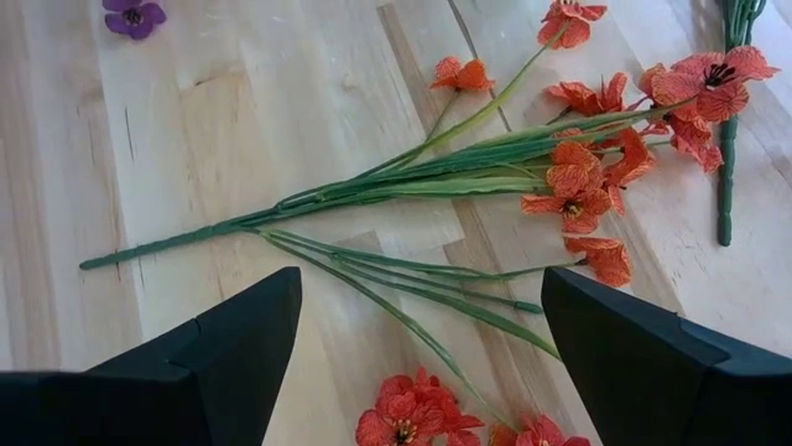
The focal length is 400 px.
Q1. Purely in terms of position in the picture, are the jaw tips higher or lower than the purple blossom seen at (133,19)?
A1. lower

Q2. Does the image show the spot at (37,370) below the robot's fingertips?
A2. yes

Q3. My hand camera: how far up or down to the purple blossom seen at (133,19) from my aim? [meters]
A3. 0.086 m up

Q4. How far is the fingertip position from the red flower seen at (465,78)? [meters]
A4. roughly 0.156 m

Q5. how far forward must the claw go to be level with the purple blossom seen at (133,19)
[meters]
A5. roughly 0.189 m

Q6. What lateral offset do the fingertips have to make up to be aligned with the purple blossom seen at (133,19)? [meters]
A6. 0.179 m left

